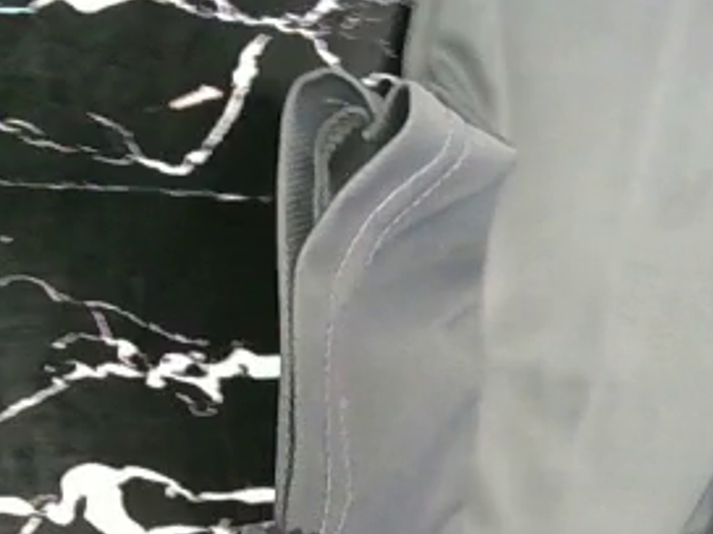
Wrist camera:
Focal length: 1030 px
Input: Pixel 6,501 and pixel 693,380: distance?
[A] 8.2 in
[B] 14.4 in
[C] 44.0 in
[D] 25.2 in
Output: A
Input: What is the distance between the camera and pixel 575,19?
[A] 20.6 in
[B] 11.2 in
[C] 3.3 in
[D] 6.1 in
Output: B
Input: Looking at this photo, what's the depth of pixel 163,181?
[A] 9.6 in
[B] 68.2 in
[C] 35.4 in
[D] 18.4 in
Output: A
